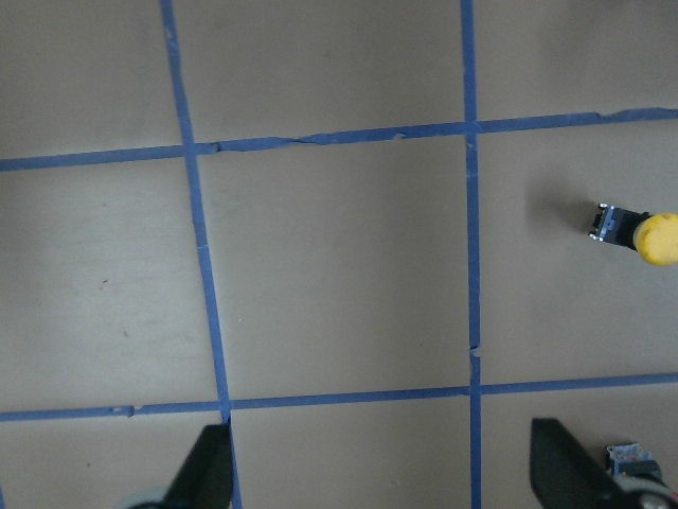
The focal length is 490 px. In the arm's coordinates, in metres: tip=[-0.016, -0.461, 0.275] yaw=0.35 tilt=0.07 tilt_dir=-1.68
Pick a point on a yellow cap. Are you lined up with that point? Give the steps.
Yellow cap: at (655, 238)
Going straight down, the gripper lands at: (365, 270)
Offset right in the picture ≈ 0.210 m
Offset up in the picture ≈ 0.037 m
Picture right, in the arm's axes = (cos(yaw), sin(yaw)) = (cos(0.35), sin(0.35)) = (0.939, 0.343)
Picture up, in the arm's axes = (-sin(yaw), cos(yaw)) = (-0.343, 0.939)
Move = offset right × picture right + offset up × picture up = 0.210 × (0.939, 0.343) + 0.037 × (-0.343, 0.939) = (0.184, 0.107) m
Goal = tip + move = (-0.016, -0.461) + (0.184, 0.107) = (0.168, -0.354) m
Length of the move = √(0.184² + 0.107²) = 0.213 m
Lined up (within 0.02 m)? 0.213 ≥ 0.02, so no
